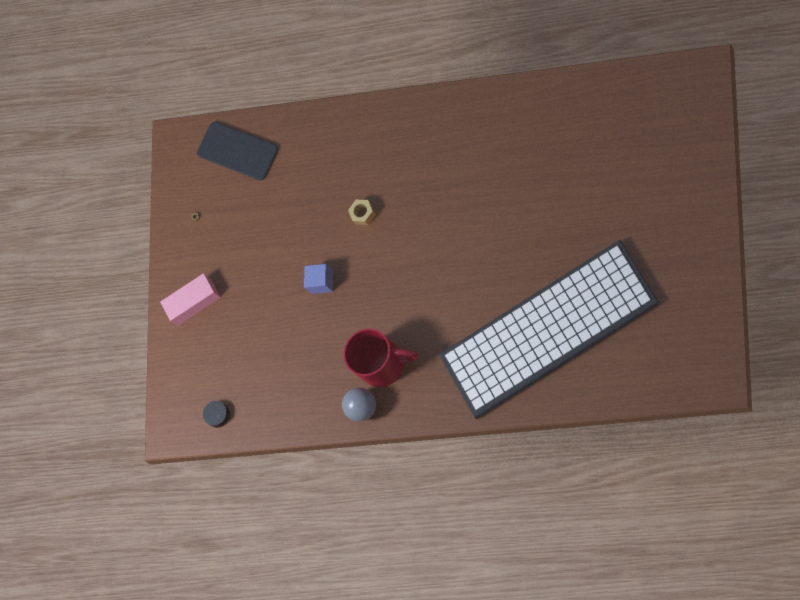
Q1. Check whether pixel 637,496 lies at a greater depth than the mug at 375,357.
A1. yes

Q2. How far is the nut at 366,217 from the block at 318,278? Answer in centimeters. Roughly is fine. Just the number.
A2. 13

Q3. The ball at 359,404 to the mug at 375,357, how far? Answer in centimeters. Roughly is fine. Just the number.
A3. 11

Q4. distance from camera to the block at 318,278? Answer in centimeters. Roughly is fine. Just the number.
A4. 435

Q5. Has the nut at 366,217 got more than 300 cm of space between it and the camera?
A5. yes

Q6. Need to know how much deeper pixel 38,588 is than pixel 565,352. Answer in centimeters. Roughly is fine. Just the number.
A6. 125

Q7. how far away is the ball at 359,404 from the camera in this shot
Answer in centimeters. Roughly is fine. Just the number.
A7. 425

